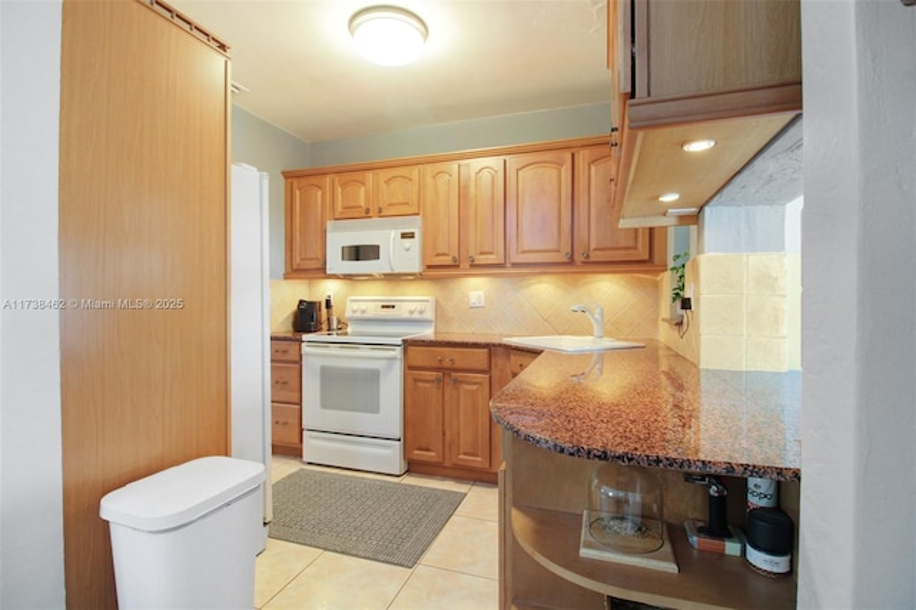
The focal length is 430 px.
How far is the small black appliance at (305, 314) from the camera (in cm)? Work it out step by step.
Edges: (306, 299), (306, 333)
Actual span ≈ 26.6 cm
Span in pixels = 333 - 299 = 34 px
Depth = focal length * actual span / span in pixels = 430 * 26.6 / 34 = 336.4 cm
